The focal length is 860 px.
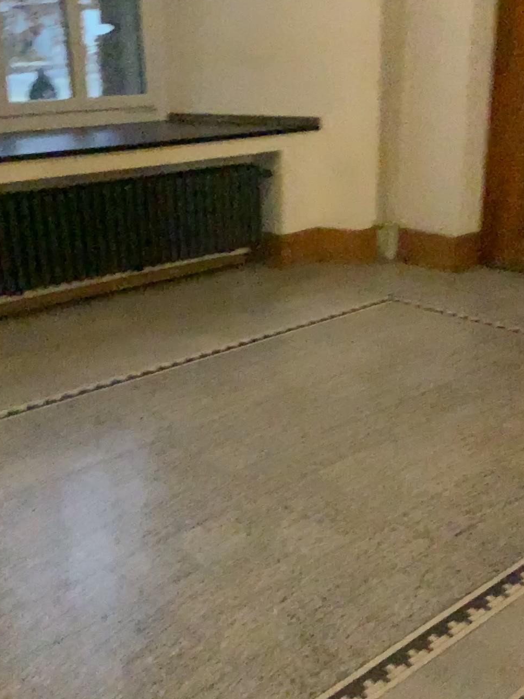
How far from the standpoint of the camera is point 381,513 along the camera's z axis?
278cm

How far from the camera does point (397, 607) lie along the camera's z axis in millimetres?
2300

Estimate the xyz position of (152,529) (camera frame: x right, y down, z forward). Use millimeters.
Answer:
(-345, 569, 2720)

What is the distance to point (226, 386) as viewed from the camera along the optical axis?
12.5 ft

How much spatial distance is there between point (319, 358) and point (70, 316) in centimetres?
150

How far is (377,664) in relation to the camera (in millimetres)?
2083

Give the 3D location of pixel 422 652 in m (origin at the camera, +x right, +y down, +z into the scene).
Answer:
(0.40, 0.75, 2.12)

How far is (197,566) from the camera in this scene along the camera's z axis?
2.52 metres

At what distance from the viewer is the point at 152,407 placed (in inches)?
143

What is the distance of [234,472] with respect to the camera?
3067 millimetres

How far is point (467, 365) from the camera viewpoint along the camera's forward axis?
399 centimetres

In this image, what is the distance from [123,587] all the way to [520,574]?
1.12 meters

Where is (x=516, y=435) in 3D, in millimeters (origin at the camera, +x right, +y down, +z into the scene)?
(975, 331, 3276)

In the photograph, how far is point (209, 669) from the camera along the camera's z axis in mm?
2090
